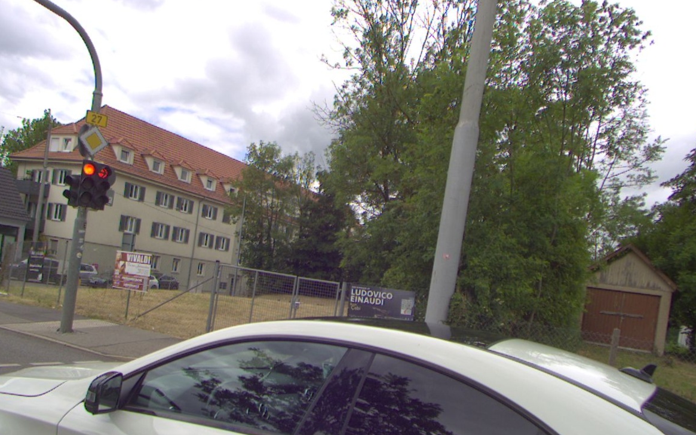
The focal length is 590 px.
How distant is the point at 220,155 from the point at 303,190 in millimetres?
21657

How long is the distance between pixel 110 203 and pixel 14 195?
125ft

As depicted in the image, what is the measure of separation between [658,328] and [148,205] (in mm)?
43660

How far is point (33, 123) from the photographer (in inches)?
2409

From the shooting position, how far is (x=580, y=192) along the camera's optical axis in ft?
52.0

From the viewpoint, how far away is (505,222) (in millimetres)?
12298

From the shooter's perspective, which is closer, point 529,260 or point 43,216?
point 529,260

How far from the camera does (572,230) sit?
12824mm

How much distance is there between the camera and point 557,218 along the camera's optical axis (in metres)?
12.4

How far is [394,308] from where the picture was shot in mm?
10576

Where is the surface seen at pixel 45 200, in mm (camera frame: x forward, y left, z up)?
(49517, 26042, 1445)

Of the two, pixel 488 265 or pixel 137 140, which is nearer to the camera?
pixel 488 265

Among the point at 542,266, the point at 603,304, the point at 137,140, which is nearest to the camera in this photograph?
the point at 542,266

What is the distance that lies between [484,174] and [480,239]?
119 cm

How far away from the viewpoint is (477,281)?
32.4 feet

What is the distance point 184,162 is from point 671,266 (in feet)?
154

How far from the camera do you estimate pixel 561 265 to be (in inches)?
533

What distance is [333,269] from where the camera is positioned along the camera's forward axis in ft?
151

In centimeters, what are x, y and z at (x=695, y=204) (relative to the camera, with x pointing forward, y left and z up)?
(2365, -1311, 40)

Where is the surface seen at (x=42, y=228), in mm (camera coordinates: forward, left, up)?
(48907, 26189, -863)

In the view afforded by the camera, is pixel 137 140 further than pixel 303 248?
Yes

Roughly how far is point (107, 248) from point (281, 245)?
52.2 feet

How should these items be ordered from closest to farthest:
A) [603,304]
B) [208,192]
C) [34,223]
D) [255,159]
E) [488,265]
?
[488,265], [603,304], [255,159], [34,223], [208,192]
